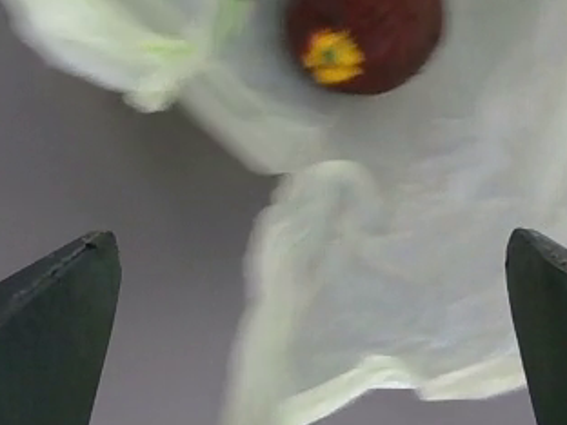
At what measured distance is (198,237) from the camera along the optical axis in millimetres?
287

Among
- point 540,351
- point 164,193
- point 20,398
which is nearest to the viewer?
point 20,398

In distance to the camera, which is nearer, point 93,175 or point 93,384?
point 93,384

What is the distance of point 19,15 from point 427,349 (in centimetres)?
20.3

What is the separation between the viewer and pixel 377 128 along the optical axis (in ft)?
0.97

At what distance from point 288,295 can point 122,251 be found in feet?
0.21

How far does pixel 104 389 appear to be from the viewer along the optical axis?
27.0 cm

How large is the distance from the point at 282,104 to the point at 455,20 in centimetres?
9.1

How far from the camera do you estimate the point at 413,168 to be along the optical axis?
0.965 feet

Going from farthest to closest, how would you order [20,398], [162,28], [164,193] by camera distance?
[164,193], [162,28], [20,398]

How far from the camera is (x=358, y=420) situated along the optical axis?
12.38 inches

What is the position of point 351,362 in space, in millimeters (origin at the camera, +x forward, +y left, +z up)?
(283, -27, -58)

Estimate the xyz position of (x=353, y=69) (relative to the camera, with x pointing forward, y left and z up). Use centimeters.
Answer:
(26.0, -2.6, 5.3)

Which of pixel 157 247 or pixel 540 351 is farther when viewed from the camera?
pixel 157 247

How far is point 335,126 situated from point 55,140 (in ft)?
0.36

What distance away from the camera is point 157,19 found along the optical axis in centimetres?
25.2

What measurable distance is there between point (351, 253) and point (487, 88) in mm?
96

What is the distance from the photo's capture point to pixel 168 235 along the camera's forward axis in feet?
0.92

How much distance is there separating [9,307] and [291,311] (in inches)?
7.16

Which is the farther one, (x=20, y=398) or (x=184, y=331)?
(x=184, y=331)

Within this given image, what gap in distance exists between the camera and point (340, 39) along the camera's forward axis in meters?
0.25

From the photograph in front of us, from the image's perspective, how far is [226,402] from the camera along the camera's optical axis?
28.9cm

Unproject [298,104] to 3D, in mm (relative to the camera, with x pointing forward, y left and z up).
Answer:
(287, -6, 44)
